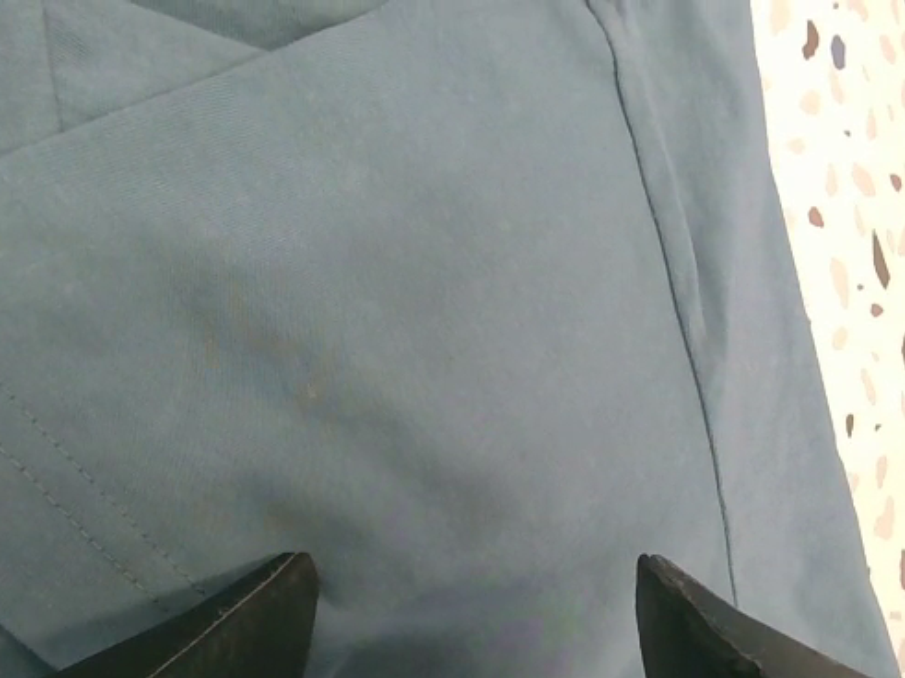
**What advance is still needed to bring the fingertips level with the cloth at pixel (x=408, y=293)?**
~59 mm

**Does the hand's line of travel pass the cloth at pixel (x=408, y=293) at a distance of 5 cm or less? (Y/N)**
Y

